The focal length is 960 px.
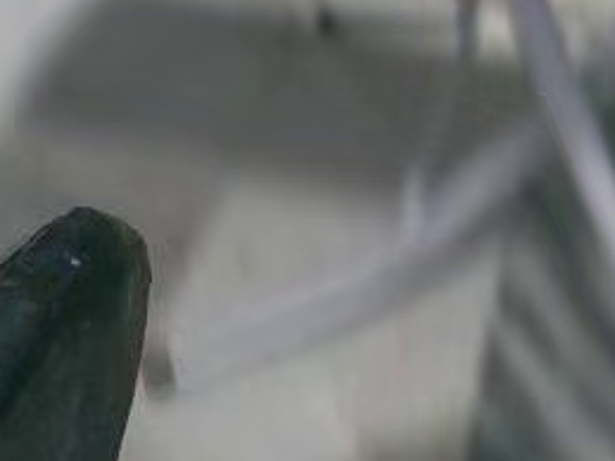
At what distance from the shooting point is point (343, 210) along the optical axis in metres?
0.949

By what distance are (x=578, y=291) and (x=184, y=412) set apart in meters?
0.371

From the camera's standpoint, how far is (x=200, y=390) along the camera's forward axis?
85.0 cm

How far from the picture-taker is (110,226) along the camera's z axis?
0.098 meters

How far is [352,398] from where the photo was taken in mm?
839

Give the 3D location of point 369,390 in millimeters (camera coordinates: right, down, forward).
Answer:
(54, 138, 841)

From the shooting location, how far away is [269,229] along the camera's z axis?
94.0 cm

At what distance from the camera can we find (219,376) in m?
0.856

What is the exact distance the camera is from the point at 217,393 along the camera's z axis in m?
0.848

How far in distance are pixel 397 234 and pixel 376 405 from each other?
0.581 ft

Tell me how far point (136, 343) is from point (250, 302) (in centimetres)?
79.9

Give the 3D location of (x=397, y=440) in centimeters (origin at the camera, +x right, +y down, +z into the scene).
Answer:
(7.6, 17.6, 81.6)

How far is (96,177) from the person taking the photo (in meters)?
0.990

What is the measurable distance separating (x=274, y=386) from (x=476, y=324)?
0.189 meters

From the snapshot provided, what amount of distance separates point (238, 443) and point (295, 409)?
55mm

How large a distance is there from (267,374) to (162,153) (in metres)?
0.277

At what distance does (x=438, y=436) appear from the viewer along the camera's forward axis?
816mm

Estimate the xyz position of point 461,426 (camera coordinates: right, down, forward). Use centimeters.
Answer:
(13.1, 16.6, 81.9)
